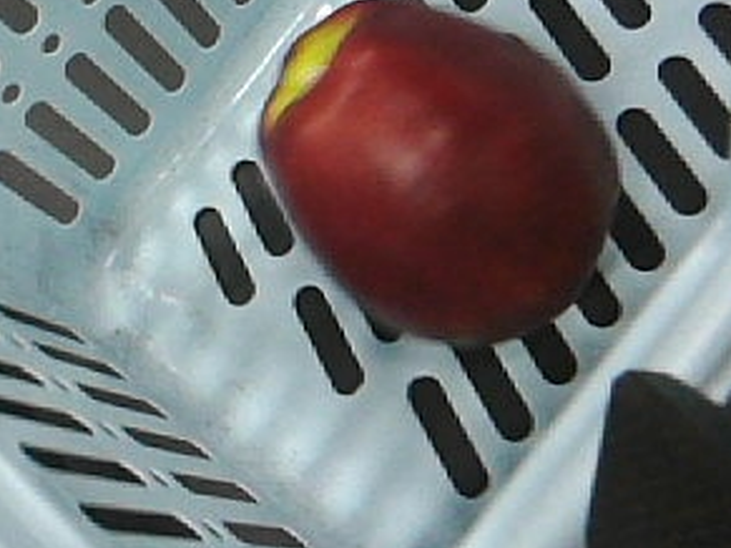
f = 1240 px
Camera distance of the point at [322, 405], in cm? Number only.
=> 33.0
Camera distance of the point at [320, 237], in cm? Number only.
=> 28.8
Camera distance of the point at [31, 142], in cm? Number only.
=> 31.9
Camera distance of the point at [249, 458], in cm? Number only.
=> 32.9
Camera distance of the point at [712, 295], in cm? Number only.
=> 20.0
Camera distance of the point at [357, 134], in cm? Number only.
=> 26.9
